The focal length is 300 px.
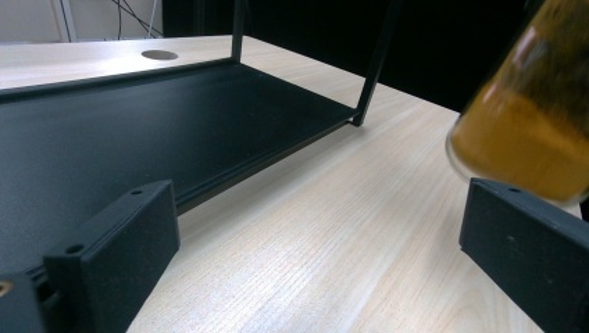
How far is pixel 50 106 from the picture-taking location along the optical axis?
22.8 centimetres

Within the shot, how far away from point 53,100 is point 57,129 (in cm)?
4.9

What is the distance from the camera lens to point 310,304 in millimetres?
137

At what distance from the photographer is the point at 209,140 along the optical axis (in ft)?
0.745

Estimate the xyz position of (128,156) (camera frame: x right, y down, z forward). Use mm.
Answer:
(-108, -7, 195)

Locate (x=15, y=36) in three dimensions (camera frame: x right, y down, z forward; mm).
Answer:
(-1095, -513, 1181)

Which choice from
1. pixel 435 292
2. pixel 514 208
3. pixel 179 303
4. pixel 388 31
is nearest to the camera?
pixel 514 208

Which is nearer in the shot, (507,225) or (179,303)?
(507,225)

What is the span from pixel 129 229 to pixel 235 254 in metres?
0.090

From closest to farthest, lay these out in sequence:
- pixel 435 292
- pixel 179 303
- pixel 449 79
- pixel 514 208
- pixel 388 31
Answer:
pixel 514 208 < pixel 179 303 < pixel 435 292 < pixel 388 31 < pixel 449 79

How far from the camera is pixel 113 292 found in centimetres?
6.3

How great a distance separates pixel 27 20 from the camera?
118.6 cm

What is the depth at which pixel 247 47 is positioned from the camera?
520 millimetres

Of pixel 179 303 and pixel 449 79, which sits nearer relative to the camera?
pixel 179 303

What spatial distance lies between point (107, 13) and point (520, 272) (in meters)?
1.730

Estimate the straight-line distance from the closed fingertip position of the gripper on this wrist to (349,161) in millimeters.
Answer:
145

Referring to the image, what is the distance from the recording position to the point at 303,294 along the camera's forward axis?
14.0cm

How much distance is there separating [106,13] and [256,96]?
4.788 feet

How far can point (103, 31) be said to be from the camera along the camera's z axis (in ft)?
4.533

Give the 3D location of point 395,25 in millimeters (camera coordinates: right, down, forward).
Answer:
(88, -123, 262)

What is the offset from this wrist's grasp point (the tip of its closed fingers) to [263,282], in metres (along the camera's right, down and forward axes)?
(-0.024, 0.047, 0.029)

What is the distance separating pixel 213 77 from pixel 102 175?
7.86 inches

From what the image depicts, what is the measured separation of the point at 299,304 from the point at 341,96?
30.2 centimetres

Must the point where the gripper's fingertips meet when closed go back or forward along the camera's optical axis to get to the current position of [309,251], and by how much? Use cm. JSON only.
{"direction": "forward", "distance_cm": 5.0}

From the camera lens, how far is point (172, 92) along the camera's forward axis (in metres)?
0.287

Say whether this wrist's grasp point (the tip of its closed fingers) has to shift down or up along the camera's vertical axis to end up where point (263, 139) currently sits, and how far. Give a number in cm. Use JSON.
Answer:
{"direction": "up", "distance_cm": 3.0}

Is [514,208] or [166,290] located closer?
[514,208]
